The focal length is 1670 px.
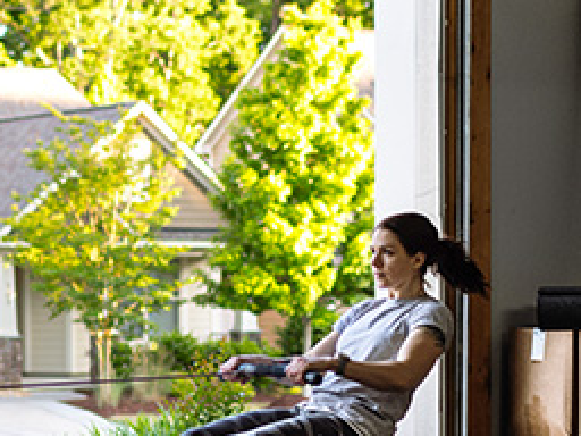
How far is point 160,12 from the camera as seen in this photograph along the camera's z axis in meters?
27.9

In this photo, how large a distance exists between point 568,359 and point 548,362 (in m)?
0.11

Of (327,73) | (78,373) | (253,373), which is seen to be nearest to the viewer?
(253,373)

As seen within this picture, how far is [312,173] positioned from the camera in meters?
18.9

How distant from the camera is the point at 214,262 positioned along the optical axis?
1918cm

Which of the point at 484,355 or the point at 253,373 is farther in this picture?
the point at 484,355

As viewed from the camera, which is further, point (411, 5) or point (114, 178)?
point (114, 178)

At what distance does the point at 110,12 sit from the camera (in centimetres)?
2724

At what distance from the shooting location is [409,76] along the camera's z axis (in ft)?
23.6

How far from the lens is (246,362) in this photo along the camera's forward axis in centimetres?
556

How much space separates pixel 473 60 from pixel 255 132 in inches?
480

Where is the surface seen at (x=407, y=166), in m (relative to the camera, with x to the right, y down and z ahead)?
(0.50, -0.22, 7.20)

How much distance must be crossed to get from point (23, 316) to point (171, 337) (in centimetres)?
314

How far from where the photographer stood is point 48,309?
22.6m

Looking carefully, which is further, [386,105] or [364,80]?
[364,80]

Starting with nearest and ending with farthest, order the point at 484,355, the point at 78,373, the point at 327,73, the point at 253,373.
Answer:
the point at 253,373 → the point at 484,355 → the point at 327,73 → the point at 78,373

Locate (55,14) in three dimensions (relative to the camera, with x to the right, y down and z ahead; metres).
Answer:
(-3.79, -3.28, 26.98)

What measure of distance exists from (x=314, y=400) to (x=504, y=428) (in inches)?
62.3

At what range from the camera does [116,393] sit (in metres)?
20.4

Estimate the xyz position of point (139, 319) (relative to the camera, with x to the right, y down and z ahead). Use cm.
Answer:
(-182, 122, 2006)

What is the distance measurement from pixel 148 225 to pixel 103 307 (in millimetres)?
1107

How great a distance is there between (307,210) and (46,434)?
3.88 m

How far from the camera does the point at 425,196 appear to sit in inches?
278
